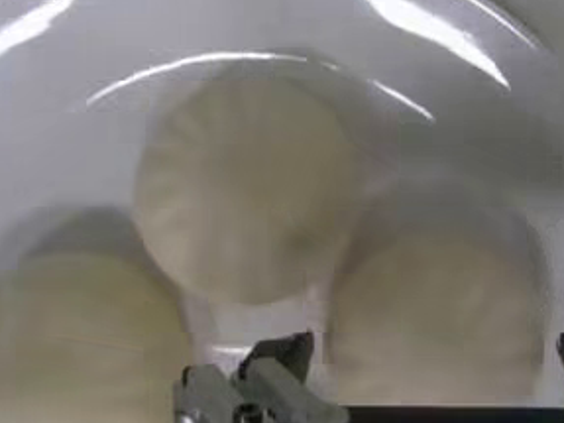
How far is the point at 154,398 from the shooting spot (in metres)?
0.241

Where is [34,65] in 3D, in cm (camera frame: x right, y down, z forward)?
(-8.6, -5.2, 24.8)

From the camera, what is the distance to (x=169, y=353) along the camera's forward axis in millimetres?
246

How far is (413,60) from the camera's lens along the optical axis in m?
0.232

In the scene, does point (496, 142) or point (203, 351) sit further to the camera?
point (203, 351)

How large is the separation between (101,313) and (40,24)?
10.3 centimetres

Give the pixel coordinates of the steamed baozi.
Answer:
(431, 311)

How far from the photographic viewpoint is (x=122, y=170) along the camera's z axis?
25.5cm

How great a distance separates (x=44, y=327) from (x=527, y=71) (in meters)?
0.192

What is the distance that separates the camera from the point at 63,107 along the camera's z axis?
252 mm

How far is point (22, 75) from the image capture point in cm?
24.8

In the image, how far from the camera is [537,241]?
0.765 ft

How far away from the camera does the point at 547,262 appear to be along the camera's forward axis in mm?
233

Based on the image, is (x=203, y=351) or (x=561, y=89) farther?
(x=203, y=351)

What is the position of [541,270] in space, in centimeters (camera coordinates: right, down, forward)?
(9.9, 2.3, 23.4)

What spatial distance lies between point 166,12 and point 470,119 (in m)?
0.117
